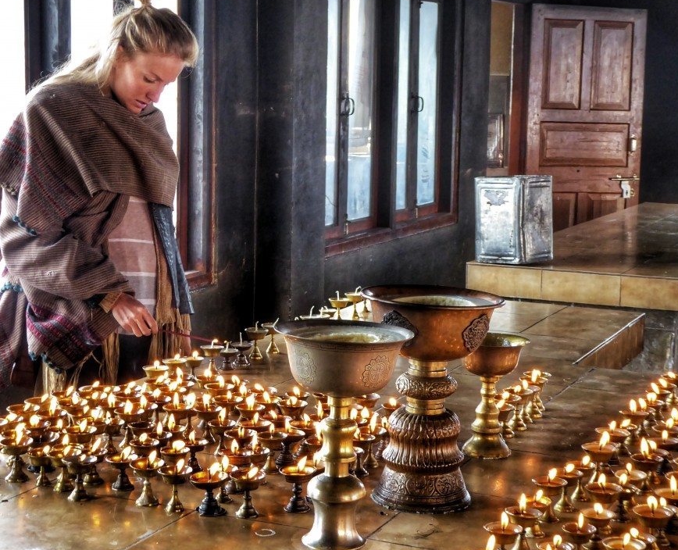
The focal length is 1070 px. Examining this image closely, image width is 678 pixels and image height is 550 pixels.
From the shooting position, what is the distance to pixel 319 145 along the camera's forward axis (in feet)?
22.0

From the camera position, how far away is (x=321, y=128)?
6.71m

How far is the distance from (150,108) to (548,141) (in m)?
7.37

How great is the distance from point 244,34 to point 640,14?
5043mm

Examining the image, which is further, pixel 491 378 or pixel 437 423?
pixel 491 378

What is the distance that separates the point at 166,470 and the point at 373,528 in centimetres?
48

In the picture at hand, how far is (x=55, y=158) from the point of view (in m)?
2.96

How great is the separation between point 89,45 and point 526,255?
3.45m

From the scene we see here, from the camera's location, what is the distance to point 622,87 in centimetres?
1004

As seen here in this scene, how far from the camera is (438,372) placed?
244cm

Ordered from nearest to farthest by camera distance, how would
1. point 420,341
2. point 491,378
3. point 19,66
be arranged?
point 420,341 → point 491,378 → point 19,66

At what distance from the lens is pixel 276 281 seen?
257 inches

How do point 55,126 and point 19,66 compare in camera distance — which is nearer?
point 55,126

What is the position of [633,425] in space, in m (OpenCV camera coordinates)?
(0.83, 0.42, 3.01)

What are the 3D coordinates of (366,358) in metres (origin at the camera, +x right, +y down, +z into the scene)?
(0.05, 0.15, 1.95)

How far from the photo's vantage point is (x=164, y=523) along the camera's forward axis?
7.65 feet

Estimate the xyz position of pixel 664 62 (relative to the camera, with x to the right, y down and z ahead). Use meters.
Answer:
(3.44, -2.25, 11.28)

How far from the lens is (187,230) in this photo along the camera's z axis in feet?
20.1

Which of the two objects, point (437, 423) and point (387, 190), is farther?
point (387, 190)

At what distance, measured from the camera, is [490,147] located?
34.2ft

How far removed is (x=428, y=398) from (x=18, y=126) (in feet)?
4.59

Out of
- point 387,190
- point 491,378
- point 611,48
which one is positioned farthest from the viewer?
point 611,48

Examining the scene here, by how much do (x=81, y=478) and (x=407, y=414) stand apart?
2.53ft
